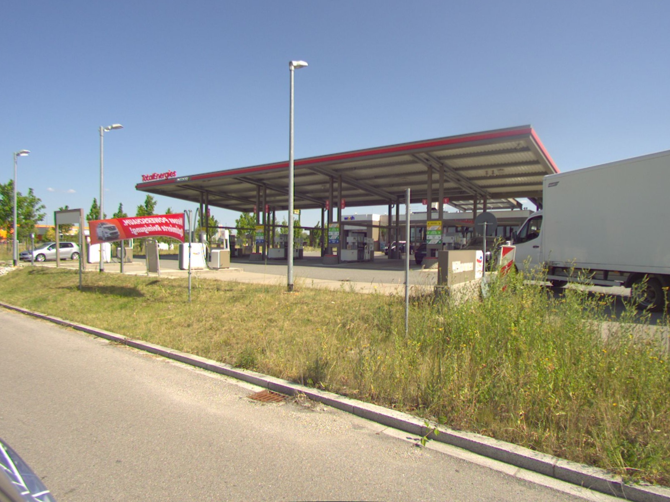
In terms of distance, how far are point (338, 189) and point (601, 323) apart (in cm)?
2835

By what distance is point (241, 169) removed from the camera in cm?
2852

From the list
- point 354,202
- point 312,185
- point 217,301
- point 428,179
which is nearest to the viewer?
point 217,301

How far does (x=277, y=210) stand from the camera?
140 ft

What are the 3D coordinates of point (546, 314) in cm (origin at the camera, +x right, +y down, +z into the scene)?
(252, 74, 496)

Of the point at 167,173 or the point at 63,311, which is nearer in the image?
the point at 63,311

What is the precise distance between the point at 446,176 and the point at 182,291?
63.0ft

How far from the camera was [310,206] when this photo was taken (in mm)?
40735

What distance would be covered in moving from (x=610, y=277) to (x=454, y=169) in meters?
15.8

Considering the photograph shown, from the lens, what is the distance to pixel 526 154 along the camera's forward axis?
21.1 m

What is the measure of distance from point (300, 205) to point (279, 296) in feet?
106

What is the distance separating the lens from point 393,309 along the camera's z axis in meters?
6.93

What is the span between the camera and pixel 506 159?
72.6 ft

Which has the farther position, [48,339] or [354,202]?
[354,202]

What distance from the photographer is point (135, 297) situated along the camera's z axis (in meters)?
10.7

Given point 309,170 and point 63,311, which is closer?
point 63,311

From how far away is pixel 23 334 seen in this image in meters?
8.00

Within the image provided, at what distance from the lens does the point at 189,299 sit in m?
9.61

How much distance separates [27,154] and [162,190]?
18.5m

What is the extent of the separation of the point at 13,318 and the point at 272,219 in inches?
1269

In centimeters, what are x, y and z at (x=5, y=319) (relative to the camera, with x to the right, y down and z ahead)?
(-788, 159, 1006)

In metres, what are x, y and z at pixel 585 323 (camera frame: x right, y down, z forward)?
(2.99, 0.85, 4.96)

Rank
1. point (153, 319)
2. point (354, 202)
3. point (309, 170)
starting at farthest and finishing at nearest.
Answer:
1. point (354, 202)
2. point (309, 170)
3. point (153, 319)
